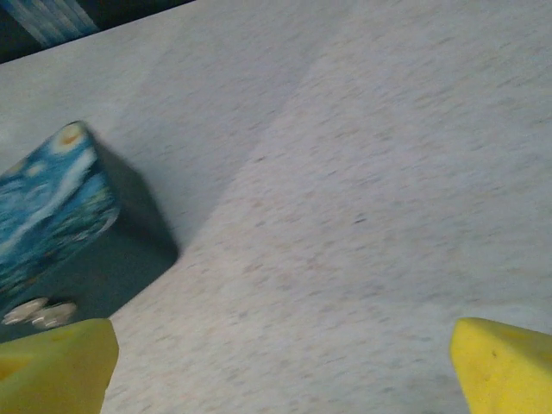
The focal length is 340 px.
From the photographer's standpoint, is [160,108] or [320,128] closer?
[320,128]

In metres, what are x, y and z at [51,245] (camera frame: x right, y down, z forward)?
(-0.144, 0.022, 0.214)

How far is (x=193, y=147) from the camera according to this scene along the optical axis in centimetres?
32.3

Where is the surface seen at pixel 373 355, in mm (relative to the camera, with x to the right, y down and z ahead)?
(55, 83, 191)

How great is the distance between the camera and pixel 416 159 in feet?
0.781

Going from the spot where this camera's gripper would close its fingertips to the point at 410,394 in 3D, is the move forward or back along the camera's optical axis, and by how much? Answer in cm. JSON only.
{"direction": "forward", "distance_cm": 8.4}

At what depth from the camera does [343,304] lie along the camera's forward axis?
210 mm

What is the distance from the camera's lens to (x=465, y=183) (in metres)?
0.218

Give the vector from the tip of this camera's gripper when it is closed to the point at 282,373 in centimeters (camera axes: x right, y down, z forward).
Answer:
(0.2, 6.4, 11.0)

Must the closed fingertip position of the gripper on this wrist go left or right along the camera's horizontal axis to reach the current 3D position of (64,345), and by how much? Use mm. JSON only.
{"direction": "left", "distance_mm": 49}

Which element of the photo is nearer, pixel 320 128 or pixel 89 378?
pixel 89 378

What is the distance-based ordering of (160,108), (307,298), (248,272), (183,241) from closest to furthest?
(307,298) → (248,272) → (183,241) → (160,108)

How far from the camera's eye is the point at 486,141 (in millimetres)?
226

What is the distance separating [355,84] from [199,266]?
20.0cm

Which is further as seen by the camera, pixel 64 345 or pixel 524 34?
pixel 524 34

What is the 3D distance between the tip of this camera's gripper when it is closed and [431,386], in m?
0.128

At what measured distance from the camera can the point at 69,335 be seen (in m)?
0.081

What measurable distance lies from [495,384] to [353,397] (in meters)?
0.127

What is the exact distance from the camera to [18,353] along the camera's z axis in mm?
72

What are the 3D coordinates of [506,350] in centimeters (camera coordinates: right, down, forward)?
(4.9, 3.0, 7.2)

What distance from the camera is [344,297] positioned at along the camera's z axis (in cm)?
21.2

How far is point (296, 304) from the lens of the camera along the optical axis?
22.0 centimetres

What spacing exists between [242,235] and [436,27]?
244mm

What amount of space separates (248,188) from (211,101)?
0.125 m

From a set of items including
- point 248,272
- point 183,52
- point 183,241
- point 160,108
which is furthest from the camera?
point 183,52

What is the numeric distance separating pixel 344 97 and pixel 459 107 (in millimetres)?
89

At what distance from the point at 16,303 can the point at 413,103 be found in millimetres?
305
